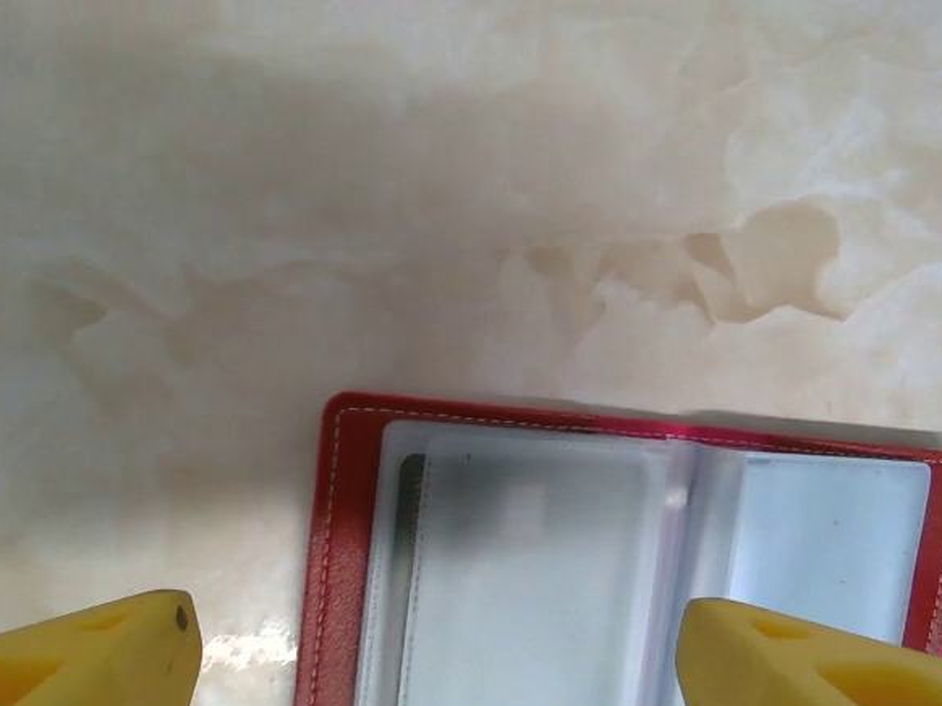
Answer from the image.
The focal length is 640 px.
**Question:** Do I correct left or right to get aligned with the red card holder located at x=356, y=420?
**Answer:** Left

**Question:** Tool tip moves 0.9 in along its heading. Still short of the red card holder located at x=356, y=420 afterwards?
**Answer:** Yep

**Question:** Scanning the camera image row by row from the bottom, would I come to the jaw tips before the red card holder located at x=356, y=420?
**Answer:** Yep

